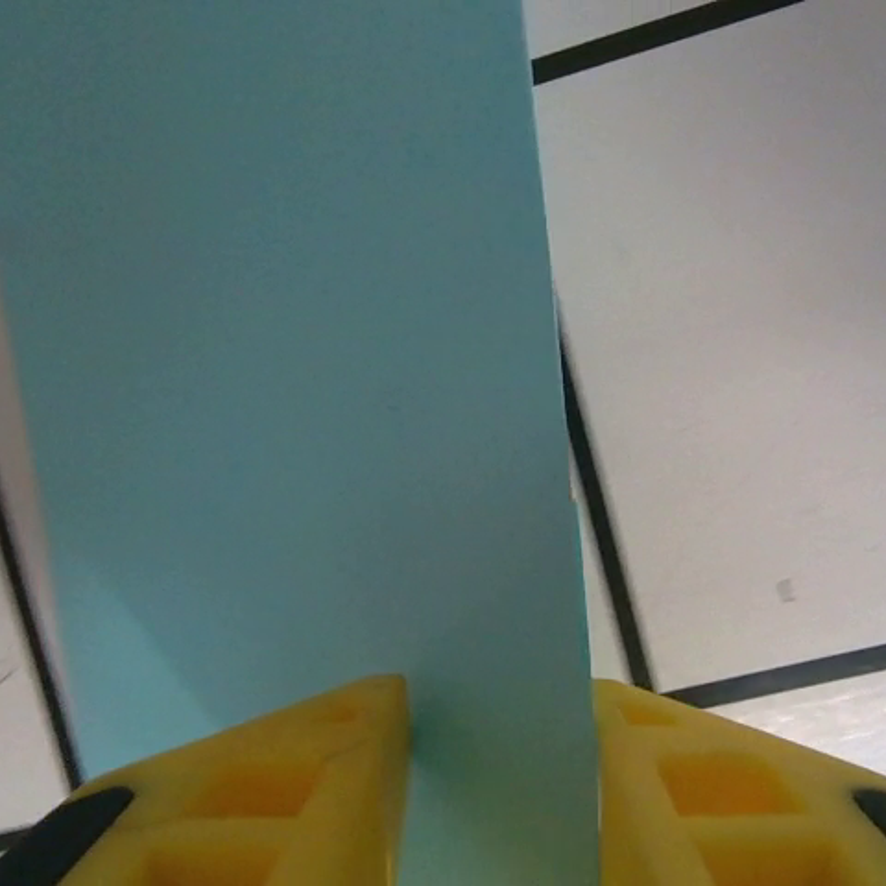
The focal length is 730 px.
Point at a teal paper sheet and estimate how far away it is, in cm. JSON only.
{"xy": [277, 370], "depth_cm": 11.5}
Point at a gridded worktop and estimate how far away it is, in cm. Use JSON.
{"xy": [813, 370], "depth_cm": 10.9}
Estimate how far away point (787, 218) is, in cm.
10.8
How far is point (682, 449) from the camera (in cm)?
11.2
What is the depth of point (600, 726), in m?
0.076
